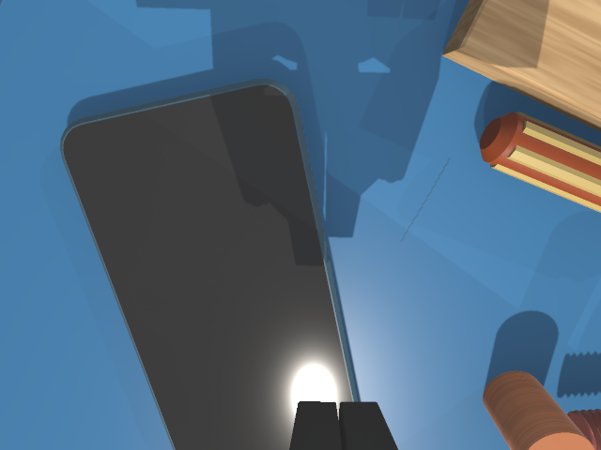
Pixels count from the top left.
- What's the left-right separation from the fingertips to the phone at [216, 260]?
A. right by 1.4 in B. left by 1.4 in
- B. left by 1.4 in
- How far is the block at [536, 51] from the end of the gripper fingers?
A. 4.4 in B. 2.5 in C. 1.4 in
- A. 4.4 in
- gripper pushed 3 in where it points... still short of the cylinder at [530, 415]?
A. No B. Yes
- A. No
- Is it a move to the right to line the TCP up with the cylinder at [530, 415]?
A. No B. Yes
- B. Yes
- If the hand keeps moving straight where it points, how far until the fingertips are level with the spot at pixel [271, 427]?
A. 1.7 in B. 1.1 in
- A. 1.7 in
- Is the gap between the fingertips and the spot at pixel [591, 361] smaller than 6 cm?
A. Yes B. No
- B. No
